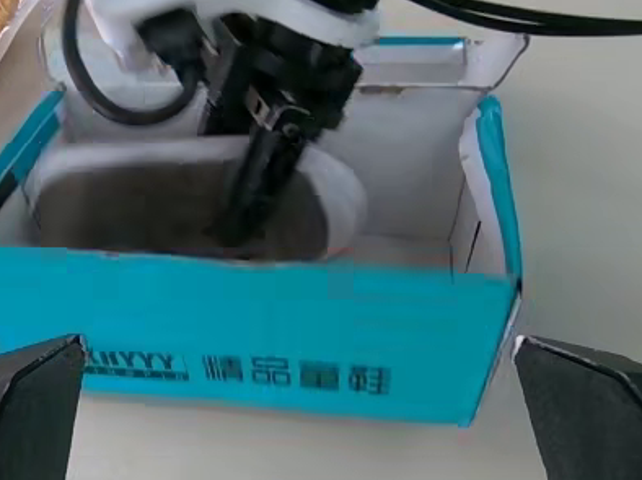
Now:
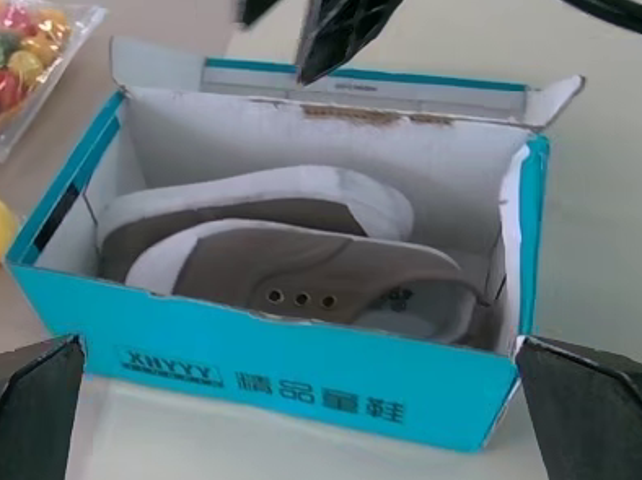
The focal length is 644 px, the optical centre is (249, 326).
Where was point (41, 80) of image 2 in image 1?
out of view
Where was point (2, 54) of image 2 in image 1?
out of view
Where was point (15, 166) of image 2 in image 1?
out of view
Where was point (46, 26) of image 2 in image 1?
out of view
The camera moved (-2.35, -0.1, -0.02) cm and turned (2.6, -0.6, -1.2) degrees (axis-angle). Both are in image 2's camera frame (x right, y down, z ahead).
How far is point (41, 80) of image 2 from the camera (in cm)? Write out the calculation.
Match in image 1: out of view, so can't triangulate
Depth by eye ≈ 44.3 cm
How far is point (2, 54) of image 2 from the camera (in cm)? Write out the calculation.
Match in image 1: out of view, so can't triangulate
Depth by eye ≈ 43.8 cm
